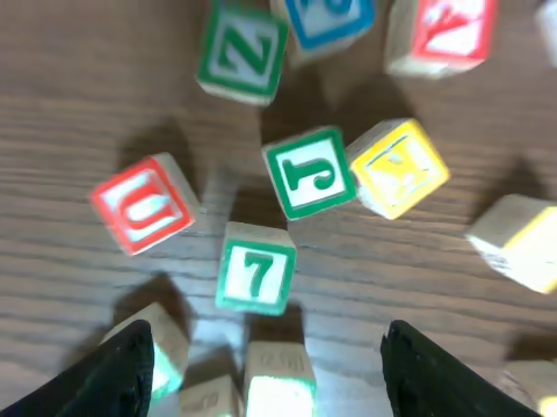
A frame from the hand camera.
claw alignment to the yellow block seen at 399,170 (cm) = 5.5 right; 1.9 up
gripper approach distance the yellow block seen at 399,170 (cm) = 7.3
